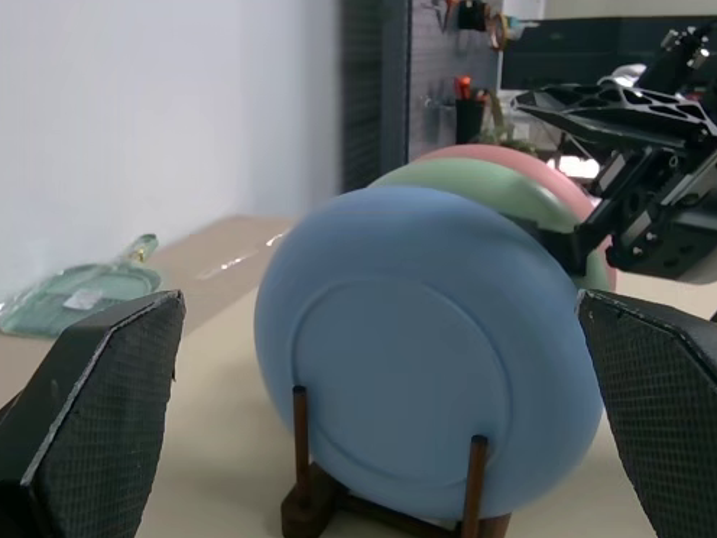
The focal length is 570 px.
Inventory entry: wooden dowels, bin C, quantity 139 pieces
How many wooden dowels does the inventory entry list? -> The entry lists 139 pieces.
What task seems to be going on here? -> Handling plates in a rack
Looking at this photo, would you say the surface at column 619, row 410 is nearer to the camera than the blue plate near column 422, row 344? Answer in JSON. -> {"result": true}
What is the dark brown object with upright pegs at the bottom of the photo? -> A dish rack
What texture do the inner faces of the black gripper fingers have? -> They have a fine, grid-like texture.
